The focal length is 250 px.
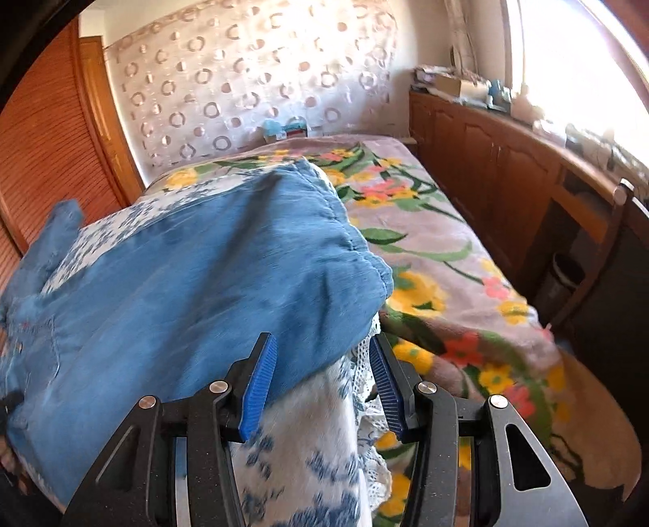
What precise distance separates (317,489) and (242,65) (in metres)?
2.094

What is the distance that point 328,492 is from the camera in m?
0.093

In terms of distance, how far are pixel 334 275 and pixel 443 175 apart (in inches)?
62.75

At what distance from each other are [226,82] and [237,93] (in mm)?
124

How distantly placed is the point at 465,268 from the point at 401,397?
53.9 centimetres

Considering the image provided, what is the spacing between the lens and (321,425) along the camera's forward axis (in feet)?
0.391

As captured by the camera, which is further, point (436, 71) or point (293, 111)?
point (293, 111)

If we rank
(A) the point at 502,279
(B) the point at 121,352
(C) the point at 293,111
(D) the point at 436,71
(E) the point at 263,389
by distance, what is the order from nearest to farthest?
(E) the point at 263,389 → (B) the point at 121,352 → (A) the point at 502,279 → (D) the point at 436,71 → (C) the point at 293,111

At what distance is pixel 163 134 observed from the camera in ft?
5.148

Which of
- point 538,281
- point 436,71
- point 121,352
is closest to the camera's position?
point 121,352

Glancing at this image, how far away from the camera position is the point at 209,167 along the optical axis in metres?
1.111

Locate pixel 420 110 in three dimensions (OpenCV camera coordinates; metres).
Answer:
(0.686, -1.185, 1.482)

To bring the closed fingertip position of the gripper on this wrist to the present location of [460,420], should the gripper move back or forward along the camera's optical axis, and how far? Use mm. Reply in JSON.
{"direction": "back", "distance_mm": 67}

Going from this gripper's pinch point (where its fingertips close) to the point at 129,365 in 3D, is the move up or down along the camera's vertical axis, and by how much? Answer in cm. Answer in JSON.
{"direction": "down", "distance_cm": 2.7}

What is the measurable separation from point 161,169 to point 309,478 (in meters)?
2.435

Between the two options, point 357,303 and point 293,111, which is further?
point 293,111

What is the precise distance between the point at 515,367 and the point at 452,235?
0.373 meters

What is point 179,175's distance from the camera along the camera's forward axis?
3.570 ft

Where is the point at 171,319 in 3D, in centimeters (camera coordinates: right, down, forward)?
(-11.3, 3.3, 16.6)

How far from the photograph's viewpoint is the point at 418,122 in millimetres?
1559

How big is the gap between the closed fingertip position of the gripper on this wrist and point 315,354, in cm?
1.9

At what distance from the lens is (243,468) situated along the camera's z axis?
0.343ft

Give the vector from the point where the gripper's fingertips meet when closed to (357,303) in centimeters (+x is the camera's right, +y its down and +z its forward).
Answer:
(2.1, -1.8, 4.0)

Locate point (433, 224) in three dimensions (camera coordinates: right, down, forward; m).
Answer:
(0.289, -0.136, 0.635)

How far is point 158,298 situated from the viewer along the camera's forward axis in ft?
0.585

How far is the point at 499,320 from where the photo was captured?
1.353 ft

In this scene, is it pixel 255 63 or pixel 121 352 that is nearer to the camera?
pixel 121 352
